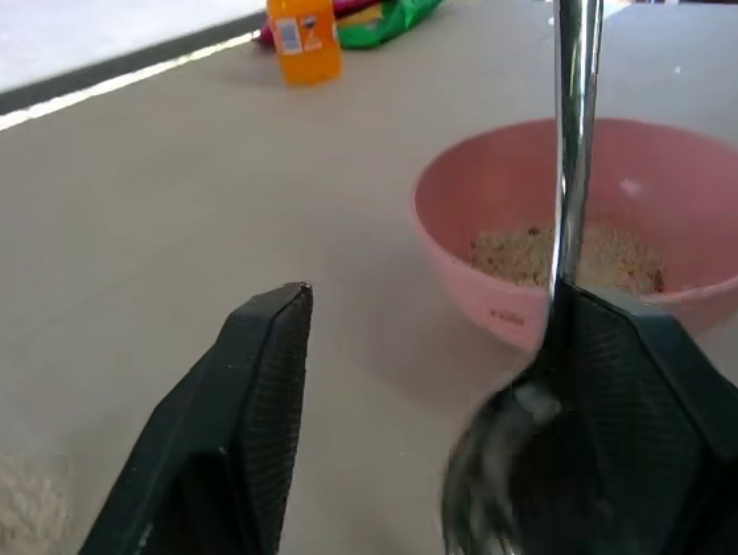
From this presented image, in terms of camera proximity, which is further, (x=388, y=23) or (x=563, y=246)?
(x=388, y=23)

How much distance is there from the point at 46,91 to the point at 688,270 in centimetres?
79.1

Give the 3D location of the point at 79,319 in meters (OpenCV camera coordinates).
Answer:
(-0.147, 0.021, 0.269)

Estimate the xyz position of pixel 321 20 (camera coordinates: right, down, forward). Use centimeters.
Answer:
(-4.4, -24.1, 48.2)

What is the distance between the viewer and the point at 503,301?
15.1 centimetres

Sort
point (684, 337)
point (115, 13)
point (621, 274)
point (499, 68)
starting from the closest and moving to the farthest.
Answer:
point (684, 337)
point (621, 274)
point (499, 68)
point (115, 13)

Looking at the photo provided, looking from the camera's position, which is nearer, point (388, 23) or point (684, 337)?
point (684, 337)

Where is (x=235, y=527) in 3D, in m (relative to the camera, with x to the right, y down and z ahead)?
(-0.016, 0.031, 0.065)

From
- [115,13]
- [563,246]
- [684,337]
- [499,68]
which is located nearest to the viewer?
[684,337]

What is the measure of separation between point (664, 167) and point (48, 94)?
76.6 centimetres

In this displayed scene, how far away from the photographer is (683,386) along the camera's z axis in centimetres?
6.3

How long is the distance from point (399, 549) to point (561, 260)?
95 mm

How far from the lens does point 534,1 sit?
0.65 meters

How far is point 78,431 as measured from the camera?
20.5cm

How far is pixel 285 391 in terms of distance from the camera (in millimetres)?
78

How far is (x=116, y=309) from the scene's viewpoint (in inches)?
10.61

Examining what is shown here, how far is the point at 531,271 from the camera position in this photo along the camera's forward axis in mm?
225

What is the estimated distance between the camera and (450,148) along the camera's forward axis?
241mm

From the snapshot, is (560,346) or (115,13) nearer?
(560,346)

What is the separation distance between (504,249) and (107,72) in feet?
2.38

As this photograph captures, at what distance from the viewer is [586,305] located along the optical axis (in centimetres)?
8.7

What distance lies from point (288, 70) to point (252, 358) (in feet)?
1.62

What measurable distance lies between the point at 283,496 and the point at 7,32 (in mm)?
813
